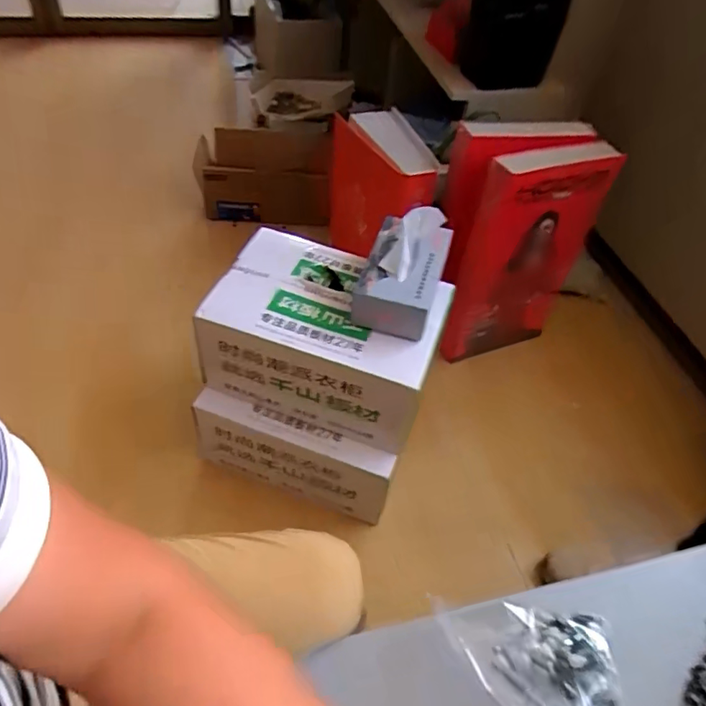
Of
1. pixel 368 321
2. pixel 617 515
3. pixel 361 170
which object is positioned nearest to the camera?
pixel 368 321

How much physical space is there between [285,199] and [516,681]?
4.474 ft

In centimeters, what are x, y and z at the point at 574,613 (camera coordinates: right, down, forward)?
(21.8, 25.6, 53.7)

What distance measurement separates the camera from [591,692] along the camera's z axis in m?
0.48

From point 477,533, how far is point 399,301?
1.872 feet

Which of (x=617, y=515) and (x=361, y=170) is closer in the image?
(x=617, y=515)

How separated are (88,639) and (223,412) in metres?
0.72

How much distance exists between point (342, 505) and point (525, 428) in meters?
0.47

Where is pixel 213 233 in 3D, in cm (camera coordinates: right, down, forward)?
(-42.0, -36.2, 165.1)

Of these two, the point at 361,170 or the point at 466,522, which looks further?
the point at 361,170

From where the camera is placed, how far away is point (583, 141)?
1105 mm

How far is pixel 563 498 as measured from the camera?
3.754 feet

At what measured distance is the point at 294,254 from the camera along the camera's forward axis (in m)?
0.97

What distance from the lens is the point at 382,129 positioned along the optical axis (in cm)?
135.6

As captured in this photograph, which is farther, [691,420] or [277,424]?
[691,420]

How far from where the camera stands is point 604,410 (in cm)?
128.6

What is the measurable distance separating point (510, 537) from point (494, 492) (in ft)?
0.31

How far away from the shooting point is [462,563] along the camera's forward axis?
1.11m

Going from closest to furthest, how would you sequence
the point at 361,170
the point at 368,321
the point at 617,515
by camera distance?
1. the point at 368,321
2. the point at 617,515
3. the point at 361,170

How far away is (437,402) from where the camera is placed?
4.110 feet

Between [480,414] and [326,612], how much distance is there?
2.611ft

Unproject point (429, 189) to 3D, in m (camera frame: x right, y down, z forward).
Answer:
(0.159, -0.340, 1.137)

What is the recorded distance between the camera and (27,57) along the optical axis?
226.0 cm
